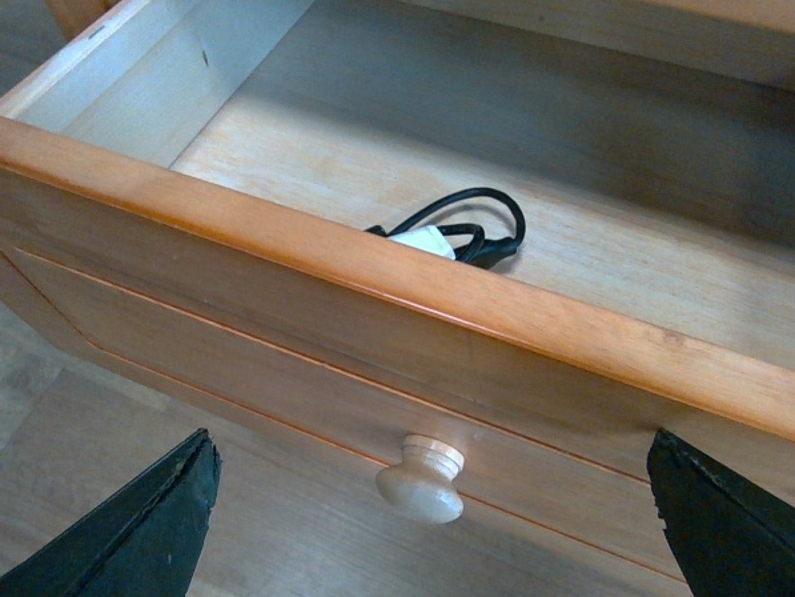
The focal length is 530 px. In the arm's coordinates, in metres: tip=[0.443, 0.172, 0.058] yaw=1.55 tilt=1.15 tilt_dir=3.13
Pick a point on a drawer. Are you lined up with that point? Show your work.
Drawer: at (172, 192)
Going straight down, the gripper lands at: (409, 514)
Offset right in the image ≈ -0.053 m
Offset up in the image ≈ 0.049 m
Image right, in the arm's axes = (cos(yaw), sin(yaw)) = (cos(1.55), sin(1.55)) = (0.021, 1.000)
Image up, in the arm's axes = (-sin(yaw), cos(yaw)) = (-1.000, 0.021)
Move = offset right × image right + offset up × image up = -0.053 × (0.021, 1.000) + 0.049 × (-1.000, 0.021) = (-0.050, -0.052) m
New position = tip + move = (0.443, 0.172) + (-0.050, -0.052) = (0.393, 0.120) m
Length of the move = √((-0.050)² + (-0.052)²) = 0.072 m
Lined up (within 0.02 m)? 0.072 ≥ 0.02, so no
